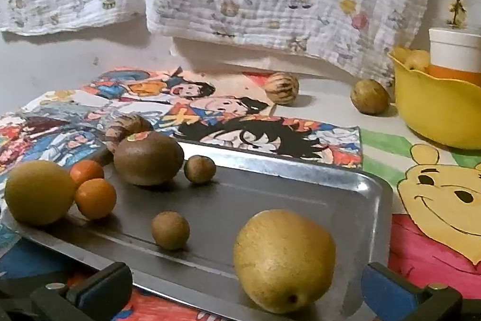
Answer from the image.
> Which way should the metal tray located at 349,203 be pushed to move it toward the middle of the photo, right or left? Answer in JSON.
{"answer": "left"}
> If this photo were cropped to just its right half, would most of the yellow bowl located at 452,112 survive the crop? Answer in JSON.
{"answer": "yes"}
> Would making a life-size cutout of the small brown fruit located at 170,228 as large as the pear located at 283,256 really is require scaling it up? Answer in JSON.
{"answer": "yes"}
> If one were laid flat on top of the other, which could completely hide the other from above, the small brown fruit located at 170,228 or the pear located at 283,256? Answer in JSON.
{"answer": "the pear"}
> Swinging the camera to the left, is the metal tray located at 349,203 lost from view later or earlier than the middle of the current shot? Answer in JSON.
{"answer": "earlier"}
